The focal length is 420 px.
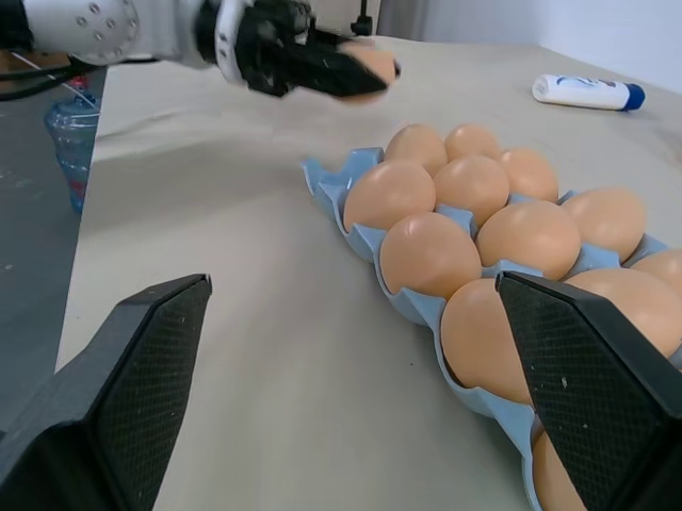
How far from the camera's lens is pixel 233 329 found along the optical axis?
18.5 centimetres

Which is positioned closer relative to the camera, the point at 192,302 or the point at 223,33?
the point at 192,302

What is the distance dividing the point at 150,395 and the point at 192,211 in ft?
0.662

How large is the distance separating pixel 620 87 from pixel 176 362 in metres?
0.618

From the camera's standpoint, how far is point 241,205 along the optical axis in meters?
0.264

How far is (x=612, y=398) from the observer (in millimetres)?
63

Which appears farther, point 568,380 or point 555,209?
point 555,209

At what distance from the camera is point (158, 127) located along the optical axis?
348mm

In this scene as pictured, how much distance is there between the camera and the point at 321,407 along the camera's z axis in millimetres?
158

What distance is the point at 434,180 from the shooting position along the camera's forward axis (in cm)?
23.1

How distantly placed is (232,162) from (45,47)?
128 mm

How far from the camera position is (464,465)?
144mm

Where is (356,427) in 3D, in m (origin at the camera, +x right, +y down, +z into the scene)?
(0.008, 0.063, 0.153)

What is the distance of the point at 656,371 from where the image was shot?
0.061m

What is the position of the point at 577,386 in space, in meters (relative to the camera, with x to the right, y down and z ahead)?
(0.041, 0.023, 0.072)

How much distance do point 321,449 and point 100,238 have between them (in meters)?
0.166

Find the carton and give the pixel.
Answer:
[359, 167]

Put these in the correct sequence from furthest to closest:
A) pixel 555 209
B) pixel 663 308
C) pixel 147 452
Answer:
pixel 555 209, pixel 663 308, pixel 147 452
